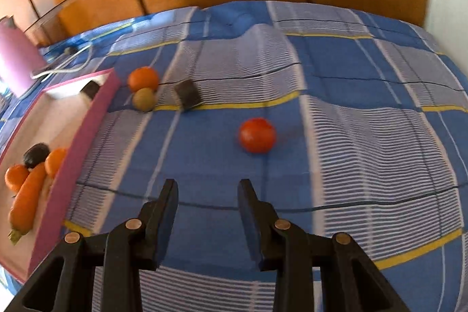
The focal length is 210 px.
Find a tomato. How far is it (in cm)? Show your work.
Pixel: (257, 135)
Edge pixels: (238, 135), (276, 135)
Apparent size = 276 - 238 = 38 px
Physical size ≈ 3.1 cm
Depth = focal length × physical size / apparent size = 210 × 3.1 / 38 = 17.1 cm
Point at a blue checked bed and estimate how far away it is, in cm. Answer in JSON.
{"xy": [364, 130], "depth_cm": 15.1}
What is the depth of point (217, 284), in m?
0.107
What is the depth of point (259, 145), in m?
0.158
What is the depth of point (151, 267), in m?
0.062
